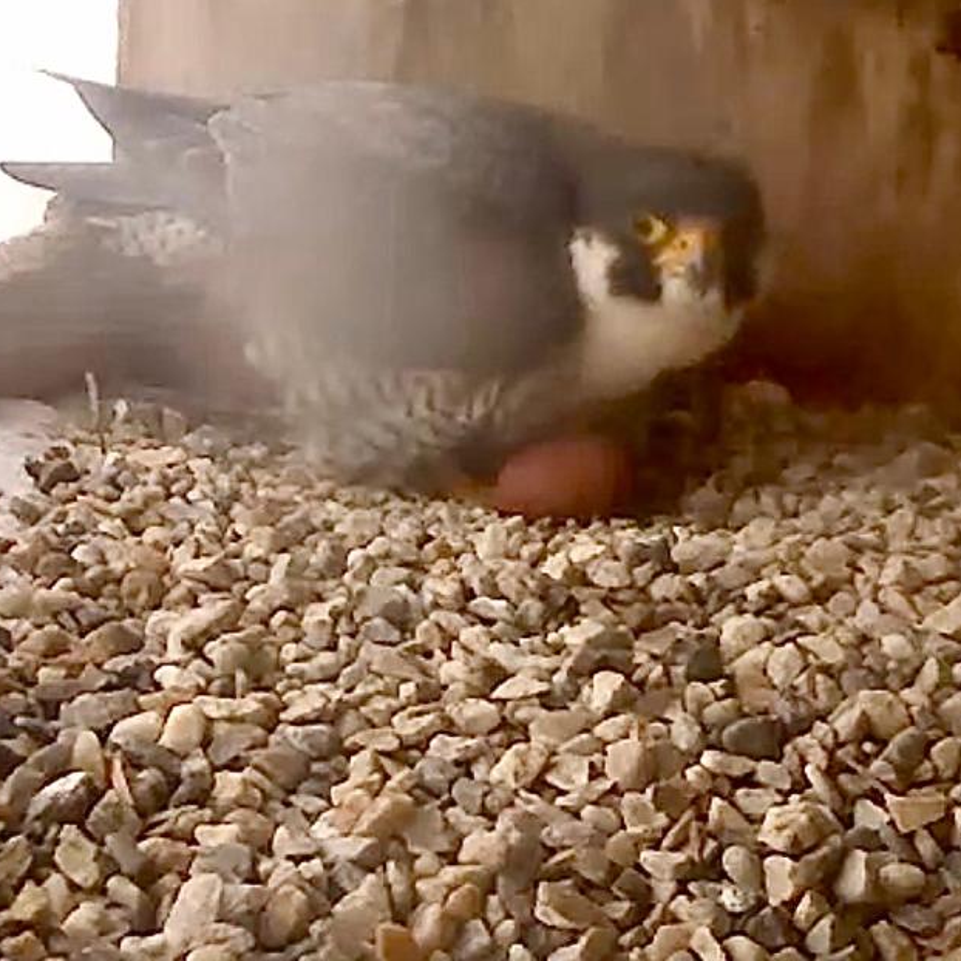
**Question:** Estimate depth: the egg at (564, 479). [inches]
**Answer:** 39.3 inches

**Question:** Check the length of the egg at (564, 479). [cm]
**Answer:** 5.0 centimetres

